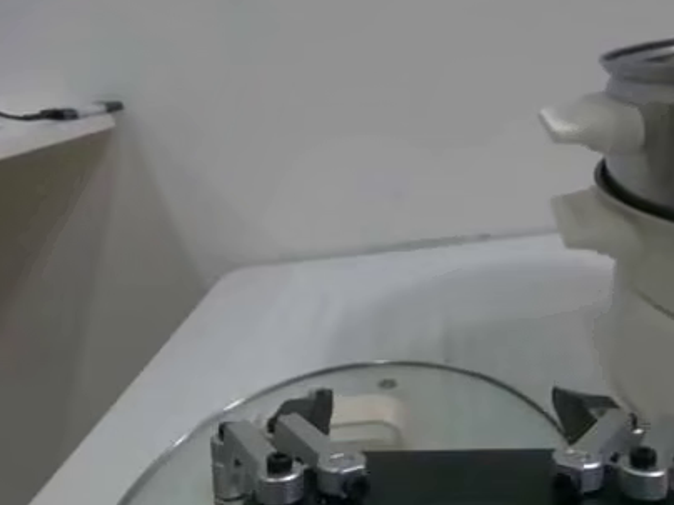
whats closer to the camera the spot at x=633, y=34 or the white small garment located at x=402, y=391 White small garment not visible.
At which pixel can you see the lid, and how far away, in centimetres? x=427, y=397, 39.0 cm
